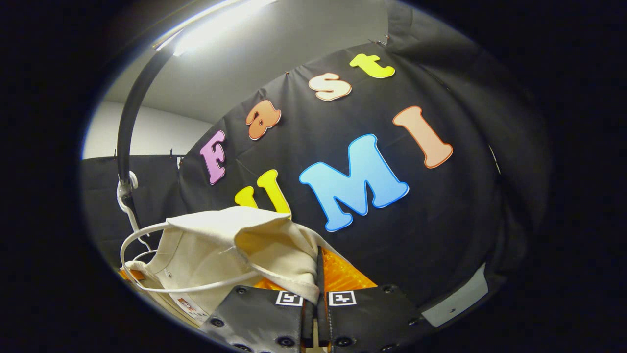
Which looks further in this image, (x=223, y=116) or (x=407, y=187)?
(x=223, y=116)

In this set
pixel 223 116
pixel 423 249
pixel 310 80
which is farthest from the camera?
pixel 223 116

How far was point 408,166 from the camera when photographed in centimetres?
53.5

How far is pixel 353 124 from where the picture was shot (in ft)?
1.99

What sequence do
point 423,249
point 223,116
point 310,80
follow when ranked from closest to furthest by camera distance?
point 423,249, point 310,80, point 223,116

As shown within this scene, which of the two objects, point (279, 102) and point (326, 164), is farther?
point (279, 102)

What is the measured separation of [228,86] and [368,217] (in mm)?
2148

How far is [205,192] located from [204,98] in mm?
1605

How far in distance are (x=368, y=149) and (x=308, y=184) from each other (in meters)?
0.29

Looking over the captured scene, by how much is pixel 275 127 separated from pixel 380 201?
1.994 ft

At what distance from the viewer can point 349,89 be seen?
2.050 ft

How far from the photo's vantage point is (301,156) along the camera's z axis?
25.76 inches

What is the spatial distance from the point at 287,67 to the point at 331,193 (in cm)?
186.6

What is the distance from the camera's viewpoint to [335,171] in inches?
23.81

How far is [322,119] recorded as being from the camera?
64.4cm

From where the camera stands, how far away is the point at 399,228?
536mm

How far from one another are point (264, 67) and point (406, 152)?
184.5cm

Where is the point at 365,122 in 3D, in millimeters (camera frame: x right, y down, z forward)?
(211, -277, 593)

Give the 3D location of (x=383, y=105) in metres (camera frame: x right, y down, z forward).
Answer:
(0.307, -0.381, 0.574)

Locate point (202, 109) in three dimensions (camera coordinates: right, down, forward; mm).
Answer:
(-1597, -1139, 1562)

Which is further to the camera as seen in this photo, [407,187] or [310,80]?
[310,80]

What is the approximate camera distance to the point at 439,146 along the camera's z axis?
492 mm

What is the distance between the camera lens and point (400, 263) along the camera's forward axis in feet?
1.73
